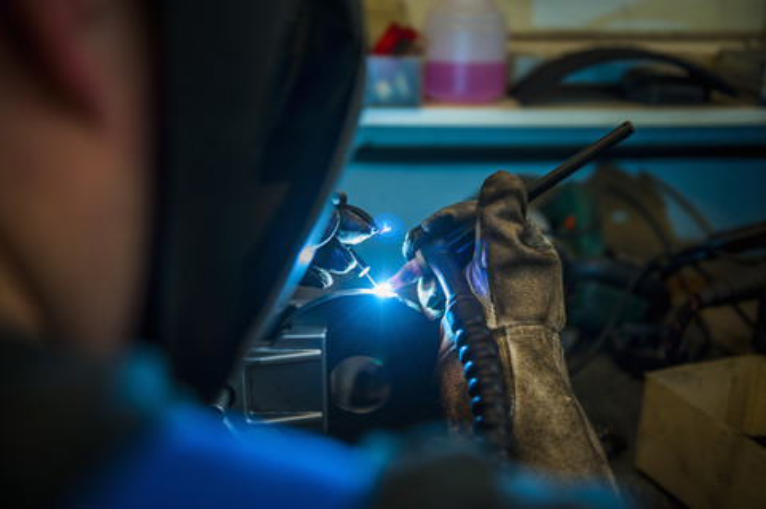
1. Report the longest visible dimension of the welding torch at x=474, y=319. I need it in cm. Answer in JSON.
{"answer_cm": 23.4}
2. Estimate the true distance between the tan glove cuff at x=548, y=407 and the leather welding glove at x=516, y=331. I need it in cm. Answer in JSON.
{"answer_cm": 6.2}
3. Could you estimate how far the tan glove cuff at x=548, y=407 is from the camera (cm)? Answer in JSON.
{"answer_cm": 45.9}
